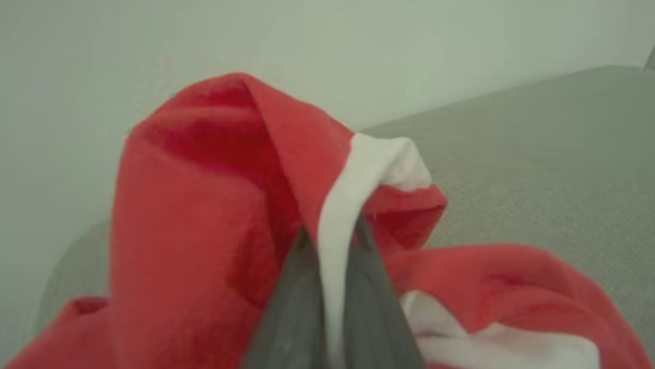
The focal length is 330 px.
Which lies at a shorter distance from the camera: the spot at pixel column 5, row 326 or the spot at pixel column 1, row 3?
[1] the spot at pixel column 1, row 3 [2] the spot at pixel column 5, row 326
[1]
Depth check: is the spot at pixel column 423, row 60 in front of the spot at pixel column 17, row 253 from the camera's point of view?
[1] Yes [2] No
[2]
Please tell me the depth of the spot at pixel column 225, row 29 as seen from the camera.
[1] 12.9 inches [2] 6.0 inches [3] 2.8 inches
[1]
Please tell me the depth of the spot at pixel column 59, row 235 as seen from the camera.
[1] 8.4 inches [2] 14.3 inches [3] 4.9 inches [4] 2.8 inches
[2]
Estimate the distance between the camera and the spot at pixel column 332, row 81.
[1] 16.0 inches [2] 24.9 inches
[1]
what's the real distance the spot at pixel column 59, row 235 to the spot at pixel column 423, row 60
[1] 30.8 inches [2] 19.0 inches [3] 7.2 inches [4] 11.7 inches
[2]
